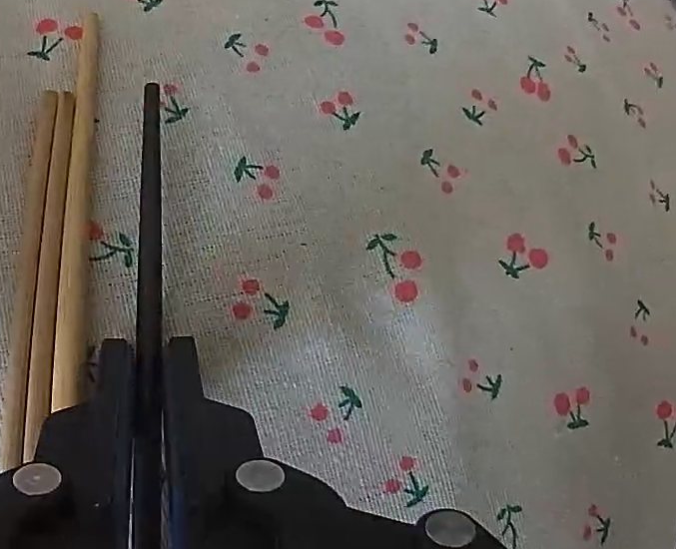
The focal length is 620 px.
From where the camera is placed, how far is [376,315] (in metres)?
0.151

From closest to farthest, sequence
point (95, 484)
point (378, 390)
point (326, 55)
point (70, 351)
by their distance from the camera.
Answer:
point (95, 484) < point (70, 351) < point (378, 390) < point (326, 55)

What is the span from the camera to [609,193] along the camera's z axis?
191mm

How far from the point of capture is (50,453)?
0.082m

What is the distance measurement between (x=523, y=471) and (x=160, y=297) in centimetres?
10.3

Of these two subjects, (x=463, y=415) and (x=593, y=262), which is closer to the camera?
(x=463, y=415)

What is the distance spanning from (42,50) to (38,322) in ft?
0.249

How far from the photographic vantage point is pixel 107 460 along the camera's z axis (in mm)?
84

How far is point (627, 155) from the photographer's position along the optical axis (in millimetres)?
200

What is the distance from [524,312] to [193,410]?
0.100 meters

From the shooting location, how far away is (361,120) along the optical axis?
0.167 meters

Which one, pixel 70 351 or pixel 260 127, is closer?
pixel 70 351

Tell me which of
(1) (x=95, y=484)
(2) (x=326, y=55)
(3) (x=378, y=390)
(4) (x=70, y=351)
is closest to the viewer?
(1) (x=95, y=484)

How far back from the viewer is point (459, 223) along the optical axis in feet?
0.547

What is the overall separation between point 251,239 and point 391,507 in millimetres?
73

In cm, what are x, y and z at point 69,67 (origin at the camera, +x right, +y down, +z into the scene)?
(-6.9, -5.5, 14.3)

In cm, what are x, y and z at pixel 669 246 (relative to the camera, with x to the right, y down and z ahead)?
(11.9, -0.6, 19.4)

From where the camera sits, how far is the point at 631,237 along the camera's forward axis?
0.189 metres

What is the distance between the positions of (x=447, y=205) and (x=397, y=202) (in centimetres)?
1.5

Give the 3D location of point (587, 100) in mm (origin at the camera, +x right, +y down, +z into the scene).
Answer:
(93, -57, 203)

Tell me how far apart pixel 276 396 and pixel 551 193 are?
0.106 meters

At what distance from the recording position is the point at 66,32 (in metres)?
0.146
